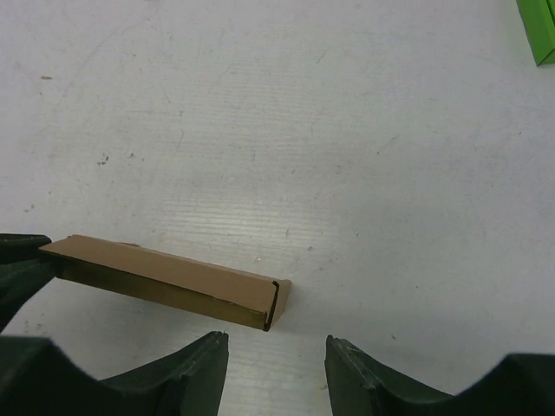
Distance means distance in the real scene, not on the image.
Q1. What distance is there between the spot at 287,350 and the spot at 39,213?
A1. approx. 23.8 cm

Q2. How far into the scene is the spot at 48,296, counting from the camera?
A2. approx. 27.6 cm

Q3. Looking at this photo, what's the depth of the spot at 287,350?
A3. approx. 24.8 cm

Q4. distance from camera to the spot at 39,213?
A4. approx. 29.1 cm

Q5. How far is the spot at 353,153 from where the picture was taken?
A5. approx. 27.0 cm

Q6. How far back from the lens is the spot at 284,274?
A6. approx. 25.9 cm

